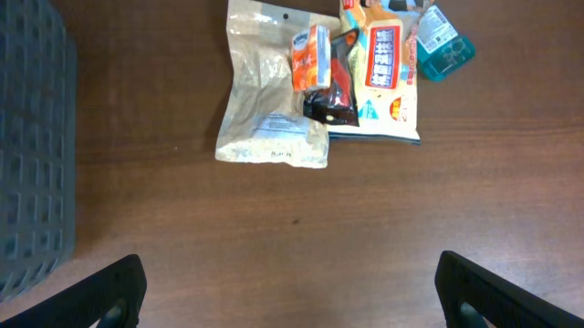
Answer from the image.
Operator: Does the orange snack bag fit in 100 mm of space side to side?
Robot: Yep
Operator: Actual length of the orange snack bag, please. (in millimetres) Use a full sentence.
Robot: At full length, the orange snack bag measures close to 76 mm.
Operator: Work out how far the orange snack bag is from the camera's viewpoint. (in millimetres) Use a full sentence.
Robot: The picture puts the orange snack bag at a depth of 366 mm.
